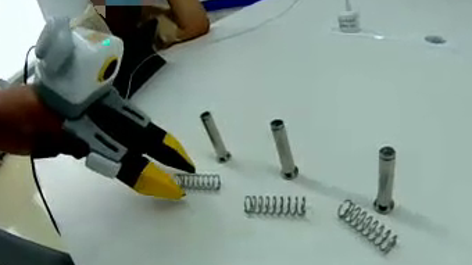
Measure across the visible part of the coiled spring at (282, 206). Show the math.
Actual size ≈ 5.1 cm
Edge pixels: (245, 206), (304, 206)
Apparent size = 304 − 245 = 59 px
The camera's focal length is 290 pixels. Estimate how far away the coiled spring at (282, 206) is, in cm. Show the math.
Distance from the camera = focal length × actual size ÷ apparent size = 290 × 5.1 ÷ 59 = 25.1 cm
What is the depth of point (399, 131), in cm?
28.2
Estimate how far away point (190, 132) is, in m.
0.38
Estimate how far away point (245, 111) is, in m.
0.38
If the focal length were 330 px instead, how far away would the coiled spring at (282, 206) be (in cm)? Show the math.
Distance from the camera = focal length × actual size ÷ apparent size = 330 × 5.1 ÷ 59 = 28.5 cm
